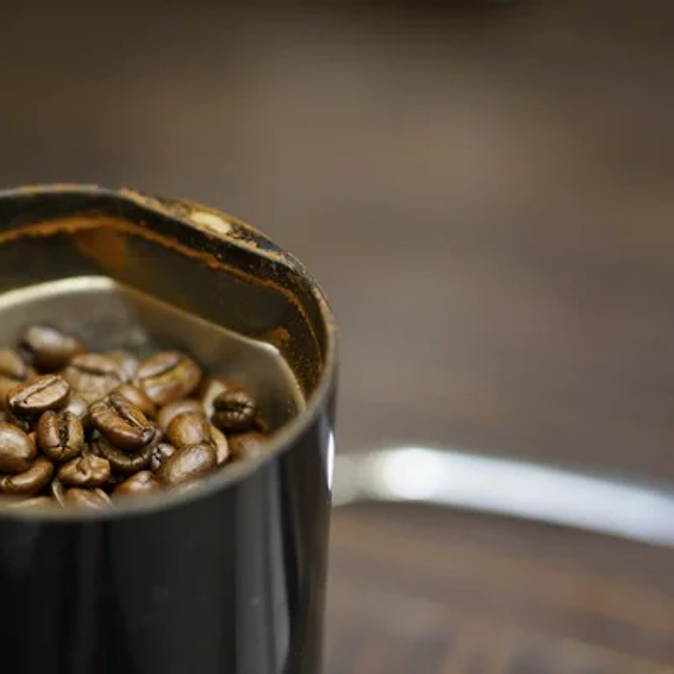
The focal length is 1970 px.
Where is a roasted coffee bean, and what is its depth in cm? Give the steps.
Position in the image: (122, 422)
Edge pixels: (92, 405), (151, 441)
Size in pixels = √((151 − 92)² + (441 − 405)²) = 69 px
Physical size ≈ 1.1 cm
Distance from the camera = focal length × physical size ÷ size in pixels = 1970 × 1.1 ÷ 69 = 31.4 cm
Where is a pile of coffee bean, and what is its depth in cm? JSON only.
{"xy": [61, 424], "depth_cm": 31.3}
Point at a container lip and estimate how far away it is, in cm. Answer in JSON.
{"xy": [63, 515], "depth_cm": 26.1}
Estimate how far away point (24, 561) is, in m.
0.265
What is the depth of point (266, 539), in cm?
27.7
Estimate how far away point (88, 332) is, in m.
0.349
